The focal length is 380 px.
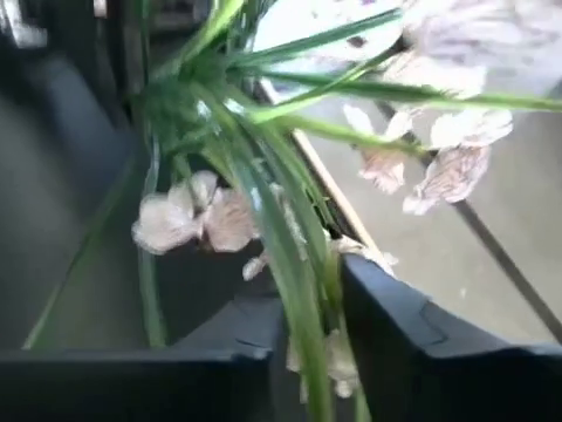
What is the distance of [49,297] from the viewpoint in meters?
0.44

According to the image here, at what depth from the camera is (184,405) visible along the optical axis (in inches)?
1.36

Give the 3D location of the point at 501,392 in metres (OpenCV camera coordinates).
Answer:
(0.024, 0.020, 0.040)

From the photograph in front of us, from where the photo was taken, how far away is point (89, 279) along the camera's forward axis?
17.94 inches

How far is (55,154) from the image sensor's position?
1.757 ft

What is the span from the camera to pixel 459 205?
1735 millimetres

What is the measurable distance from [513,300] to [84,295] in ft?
5.31

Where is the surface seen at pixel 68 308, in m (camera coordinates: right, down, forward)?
(-0.242, 0.111, 0.435)

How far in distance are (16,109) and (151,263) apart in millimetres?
325

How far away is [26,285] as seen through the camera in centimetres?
44.0

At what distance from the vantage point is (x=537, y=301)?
154.2 cm

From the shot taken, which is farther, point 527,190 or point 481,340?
point 527,190

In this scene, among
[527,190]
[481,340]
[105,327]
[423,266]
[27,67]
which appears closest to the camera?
[481,340]

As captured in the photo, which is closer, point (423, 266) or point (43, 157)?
point (43, 157)

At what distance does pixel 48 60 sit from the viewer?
0.62m

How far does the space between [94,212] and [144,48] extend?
0.33 meters

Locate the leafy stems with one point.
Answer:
(296, 281)

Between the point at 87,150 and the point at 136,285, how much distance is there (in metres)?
0.22
